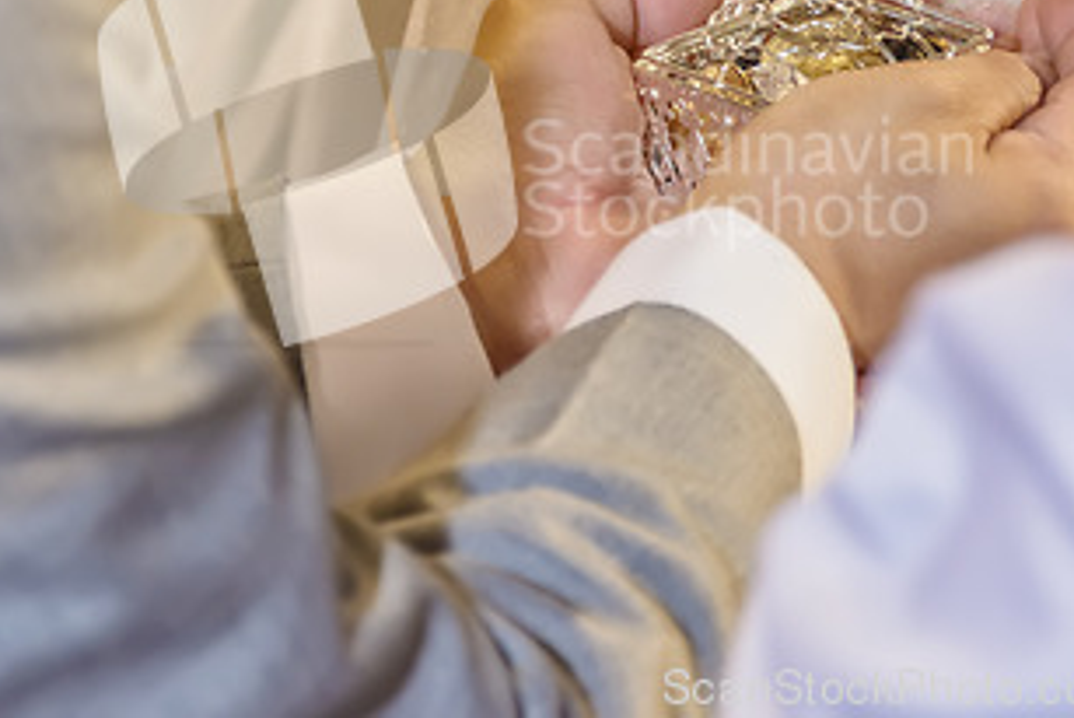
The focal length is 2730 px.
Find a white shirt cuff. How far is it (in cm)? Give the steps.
Pixel: (750, 313)
Edges: (648, 232), (851, 408)
Span in pixels = sqrt((851 - 648)^2 + (408 - 232)^2) = 269 px
True span: about 7.0 cm
Distance = focal length * true span / span in pixels = 2730 * 7.0 / 269 = 71.0 cm
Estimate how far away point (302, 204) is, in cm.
91.0
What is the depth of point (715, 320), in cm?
70.3
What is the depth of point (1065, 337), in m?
0.535
